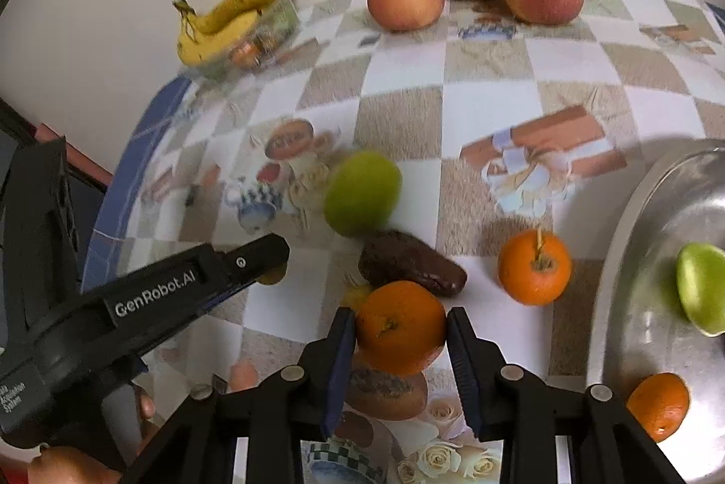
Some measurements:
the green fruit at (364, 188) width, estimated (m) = 0.038
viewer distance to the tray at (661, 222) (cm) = 12.2
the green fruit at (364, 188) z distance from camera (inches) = 6.2
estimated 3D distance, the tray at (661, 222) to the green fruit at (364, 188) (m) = 0.167
